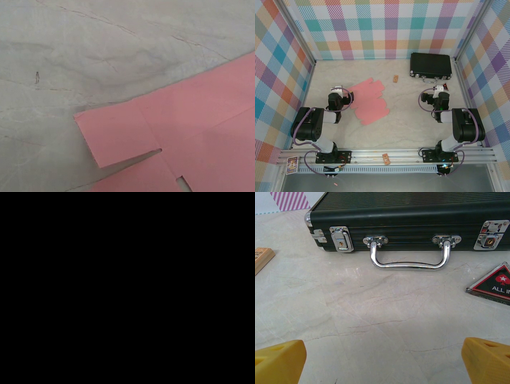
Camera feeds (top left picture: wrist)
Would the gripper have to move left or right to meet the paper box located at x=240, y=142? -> My answer: right.
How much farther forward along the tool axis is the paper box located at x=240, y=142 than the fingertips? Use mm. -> 72 mm.
